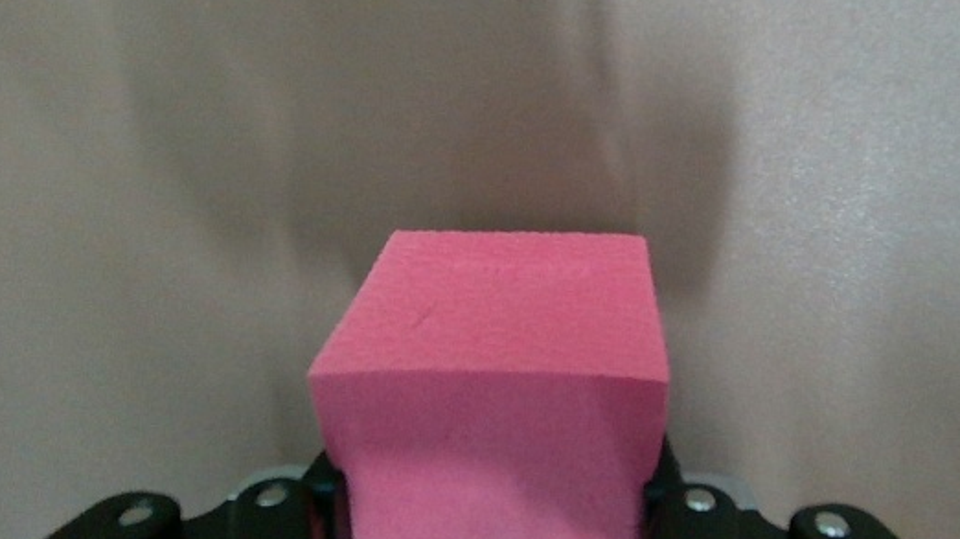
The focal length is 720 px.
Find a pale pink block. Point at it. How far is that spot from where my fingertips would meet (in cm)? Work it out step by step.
Where the fingertips would meet: pixel (509, 457), depth ≈ 16.4 cm
Pale pink block: pixel (488, 381), depth ≈ 11.8 cm
Forward = object depth - fingertip depth = 11.8 - 16.4 = -4.6 cm
Right of the fingertips ≈ -0.1 cm
Down from the fingertips ≈ -3.0 cm
Straight-line distance = √(forward² + right² + down²) = √((-4.6)² + (-0.1)² + (-3.0)²) = 5.5 cm
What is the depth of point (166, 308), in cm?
19.9
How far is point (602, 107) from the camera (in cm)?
16.5
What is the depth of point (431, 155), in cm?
17.4
